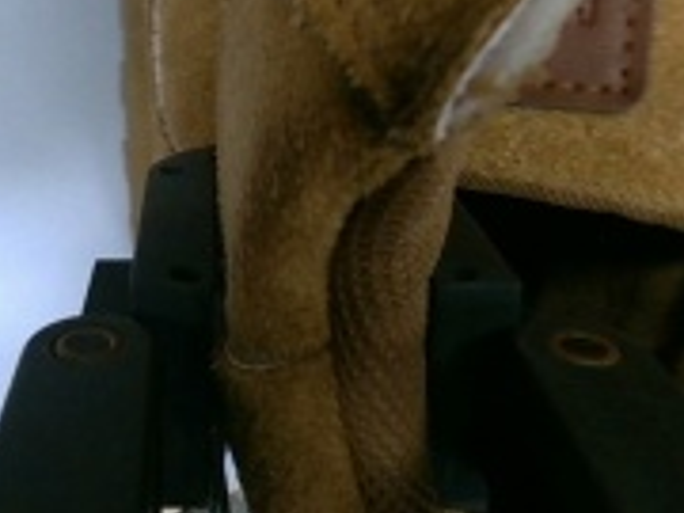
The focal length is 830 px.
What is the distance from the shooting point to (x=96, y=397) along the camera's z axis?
66mm

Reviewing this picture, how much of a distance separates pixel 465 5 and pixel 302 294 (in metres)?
0.029

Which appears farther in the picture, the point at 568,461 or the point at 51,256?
the point at 51,256

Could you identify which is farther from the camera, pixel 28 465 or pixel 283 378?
pixel 283 378

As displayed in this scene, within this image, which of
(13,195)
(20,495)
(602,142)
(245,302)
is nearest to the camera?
(20,495)

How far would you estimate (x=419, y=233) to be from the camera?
0.253 feet

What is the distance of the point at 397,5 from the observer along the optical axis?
0.219ft

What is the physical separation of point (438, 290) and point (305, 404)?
1.6 cm

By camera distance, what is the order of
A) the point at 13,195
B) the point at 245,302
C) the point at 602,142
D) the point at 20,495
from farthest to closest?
the point at 13,195
the point at 602,142
the point at 245,302
the point at 20,495

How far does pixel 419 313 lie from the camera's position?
81mm

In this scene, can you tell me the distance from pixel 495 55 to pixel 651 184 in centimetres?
6.6

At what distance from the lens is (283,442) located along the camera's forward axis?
3.13 inches

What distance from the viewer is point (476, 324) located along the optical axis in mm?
81

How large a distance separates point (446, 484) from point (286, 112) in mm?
39

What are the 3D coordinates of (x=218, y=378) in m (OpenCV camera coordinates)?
(-0.012, 0.012, 0.082)

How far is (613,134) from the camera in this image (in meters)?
0.122

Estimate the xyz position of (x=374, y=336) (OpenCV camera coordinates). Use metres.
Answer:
(0.003, 0.007, 0.079)

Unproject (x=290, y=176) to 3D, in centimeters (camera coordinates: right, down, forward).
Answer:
(-0.5, -0.7, 7.3)

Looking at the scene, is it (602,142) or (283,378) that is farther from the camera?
(602,142)

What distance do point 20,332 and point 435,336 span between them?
155 millimetres

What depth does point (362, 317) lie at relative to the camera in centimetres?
7.8

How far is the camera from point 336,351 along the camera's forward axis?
7.9cm
